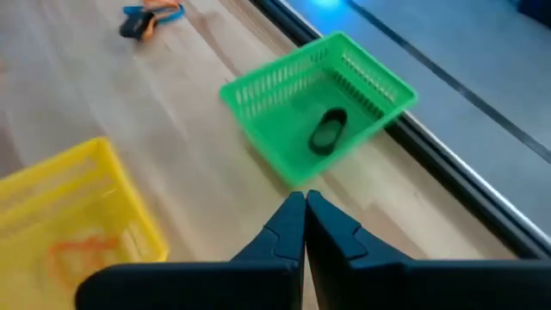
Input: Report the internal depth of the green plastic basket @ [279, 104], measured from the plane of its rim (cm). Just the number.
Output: 5
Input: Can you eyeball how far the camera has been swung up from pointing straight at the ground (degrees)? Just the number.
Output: 30
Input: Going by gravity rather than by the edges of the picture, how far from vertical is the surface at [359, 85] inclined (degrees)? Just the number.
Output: 10
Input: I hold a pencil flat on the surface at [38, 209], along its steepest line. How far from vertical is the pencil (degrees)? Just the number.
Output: 11
